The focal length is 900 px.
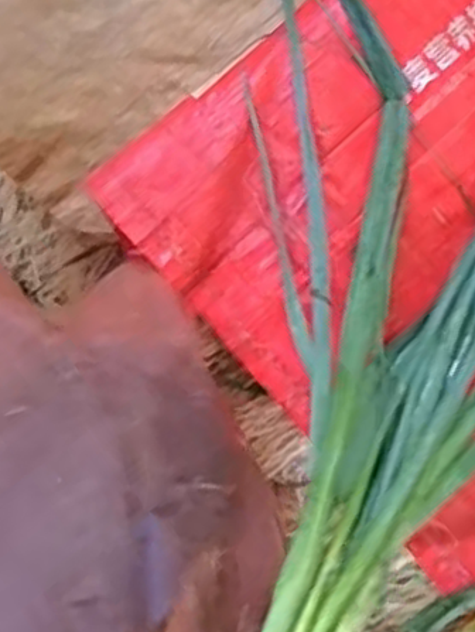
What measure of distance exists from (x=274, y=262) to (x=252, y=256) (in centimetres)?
1.4

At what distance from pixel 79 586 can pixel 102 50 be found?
14.35 inches

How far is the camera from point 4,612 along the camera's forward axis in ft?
1.187

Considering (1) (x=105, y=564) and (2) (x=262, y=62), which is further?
(2) (x=262, y=62)

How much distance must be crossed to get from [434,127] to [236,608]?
0.286 m

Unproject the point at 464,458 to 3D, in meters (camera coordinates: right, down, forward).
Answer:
(0.107, 0.065, 0.456)

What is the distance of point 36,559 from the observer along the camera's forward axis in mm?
366

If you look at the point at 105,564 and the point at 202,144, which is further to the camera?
the point at 202,144

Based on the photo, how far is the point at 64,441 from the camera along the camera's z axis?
1.232ft

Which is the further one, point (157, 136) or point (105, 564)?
point (157, 136)

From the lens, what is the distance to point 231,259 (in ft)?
1.745

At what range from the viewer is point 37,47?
0.590m

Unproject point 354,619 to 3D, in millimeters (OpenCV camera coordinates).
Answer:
(47, 123, 406)

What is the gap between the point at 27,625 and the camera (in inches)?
14.21

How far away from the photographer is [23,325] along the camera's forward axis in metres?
0.384

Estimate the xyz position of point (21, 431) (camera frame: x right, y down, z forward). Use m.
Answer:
(-0.089, 0.047, 0.376)

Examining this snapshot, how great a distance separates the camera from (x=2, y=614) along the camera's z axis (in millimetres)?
362

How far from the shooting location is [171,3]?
1.889 feet

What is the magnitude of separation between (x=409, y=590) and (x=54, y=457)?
0.256 metres

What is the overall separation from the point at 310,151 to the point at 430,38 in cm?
10.7

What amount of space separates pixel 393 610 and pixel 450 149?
0.260 metres
